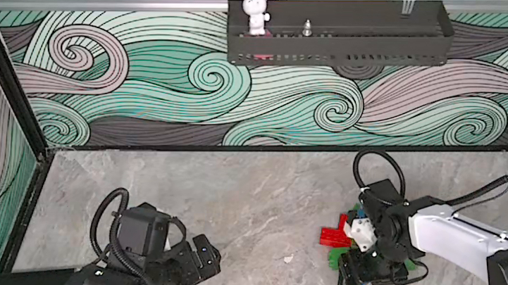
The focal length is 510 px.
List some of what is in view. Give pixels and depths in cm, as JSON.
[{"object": "white rabbit figurine", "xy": [254, 4], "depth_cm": 90.7}]
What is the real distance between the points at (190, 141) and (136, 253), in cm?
64.1
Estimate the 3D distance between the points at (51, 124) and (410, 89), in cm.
84.5
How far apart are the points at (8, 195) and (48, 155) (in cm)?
14.9
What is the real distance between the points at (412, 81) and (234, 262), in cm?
56.4
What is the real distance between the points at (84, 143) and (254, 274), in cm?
56.7
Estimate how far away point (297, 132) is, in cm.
124.1
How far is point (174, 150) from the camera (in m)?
1.24
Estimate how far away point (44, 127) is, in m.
1.23
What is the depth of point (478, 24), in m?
1.03
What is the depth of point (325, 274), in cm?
101.4
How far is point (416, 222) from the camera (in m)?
0.71
